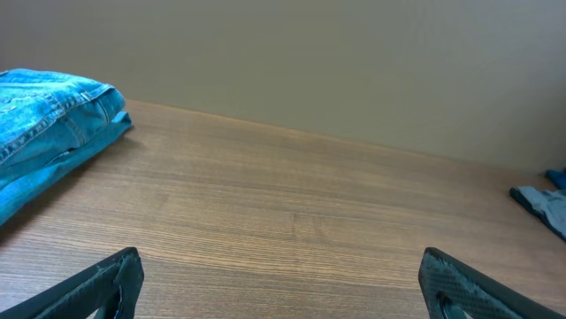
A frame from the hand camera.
Looking at this photo, what's the depth of the spot at (291, 297)?
a: 127 millimetres b: 279 millimetres c: 610 millimetres
b
Please give distance of the spot at (546, 29) from the spot at (508, 91).
a: 123 millimetres b: 25 millimetres c: 42 millimetres d: 72 millimetres
a
Can you tell how much farther the camera is from the spot at (508, 91) than from the spot at (368, 177)?
a: 46 millimetres b: 163 millimetres c: 87 millimetres
c
